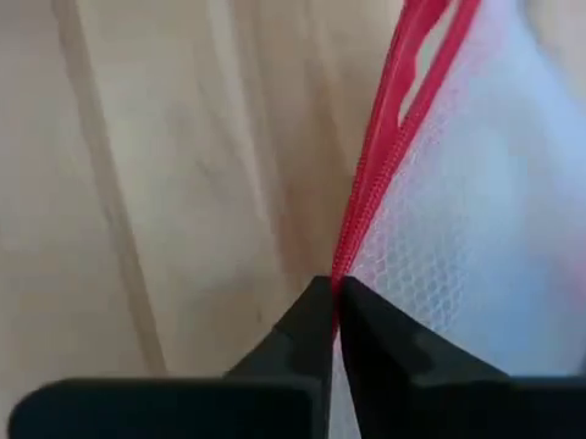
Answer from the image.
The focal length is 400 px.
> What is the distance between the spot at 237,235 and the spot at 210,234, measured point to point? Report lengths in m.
0.010
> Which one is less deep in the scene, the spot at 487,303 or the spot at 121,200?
spot at 121,200
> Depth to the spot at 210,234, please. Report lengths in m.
0.138
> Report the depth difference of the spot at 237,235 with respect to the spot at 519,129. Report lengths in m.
-0.057
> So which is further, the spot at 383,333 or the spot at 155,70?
spot at 155,70
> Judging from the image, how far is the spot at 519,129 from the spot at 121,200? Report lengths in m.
0.189
